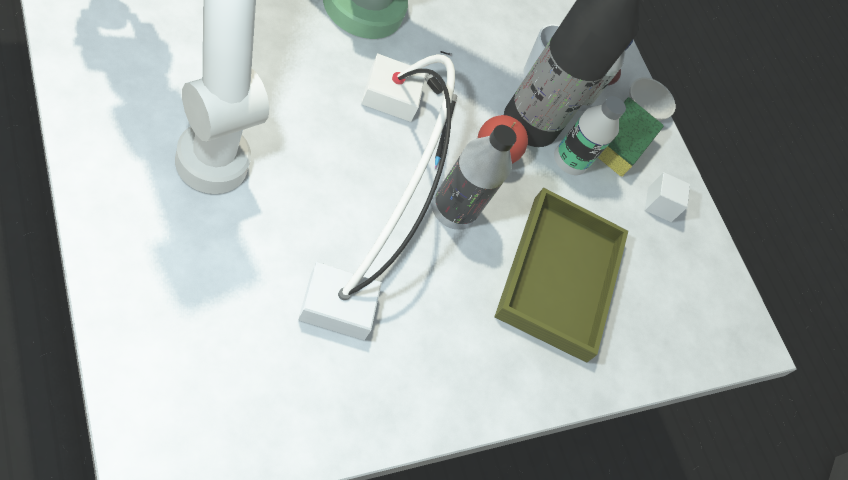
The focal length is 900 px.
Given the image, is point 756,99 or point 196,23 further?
point 756,99

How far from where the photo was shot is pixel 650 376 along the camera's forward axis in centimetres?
117.5

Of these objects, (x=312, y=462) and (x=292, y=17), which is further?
(x=292, y=17)

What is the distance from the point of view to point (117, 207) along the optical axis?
3.427 feet

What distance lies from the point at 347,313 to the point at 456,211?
212mm

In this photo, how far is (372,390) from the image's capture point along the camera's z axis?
103.8 centimetres

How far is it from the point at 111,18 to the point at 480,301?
0.606m

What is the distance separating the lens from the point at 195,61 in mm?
1182

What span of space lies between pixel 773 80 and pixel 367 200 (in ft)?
6.091

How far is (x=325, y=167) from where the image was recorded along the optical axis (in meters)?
1.168

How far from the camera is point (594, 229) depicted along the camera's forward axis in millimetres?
1259

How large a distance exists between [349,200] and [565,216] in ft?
1.024

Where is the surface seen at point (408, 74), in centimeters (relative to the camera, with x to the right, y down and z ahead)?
(-2.1, -22.2, 120.0)

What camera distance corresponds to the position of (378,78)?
1221 millimetres

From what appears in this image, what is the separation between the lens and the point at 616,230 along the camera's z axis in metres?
1.245

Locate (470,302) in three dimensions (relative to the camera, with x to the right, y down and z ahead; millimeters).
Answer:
(59, 80, 1140)
